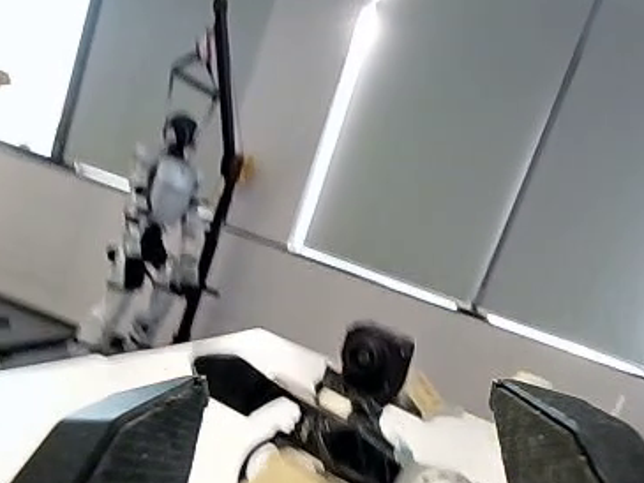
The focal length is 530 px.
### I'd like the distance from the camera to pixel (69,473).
About 6.2 centimetres

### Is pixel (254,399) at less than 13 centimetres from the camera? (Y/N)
N

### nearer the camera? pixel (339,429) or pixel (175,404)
Pixel (175,404)

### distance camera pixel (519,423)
About 8.1 centimetres

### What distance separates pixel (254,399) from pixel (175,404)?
About 21.9 centimetres

